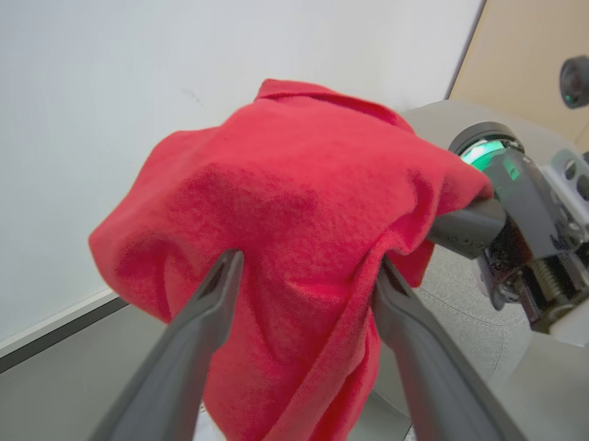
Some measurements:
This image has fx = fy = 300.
The depth of the spot at (327, 309) is 10 cm.
The depth at the spot at (414, 196) is 10 cm.
In camera coordinates, the spot at (275, 321) has a depth of 11 cm.
The depth of the spot at (480, 27) exceeds that of the spot at (384, 160) by 109 cm.
From the look of it, the spot at (59, 347) is 60 cm from the camera.
Looking through the camera, the spot at (155, 120) is about 54 cm away.
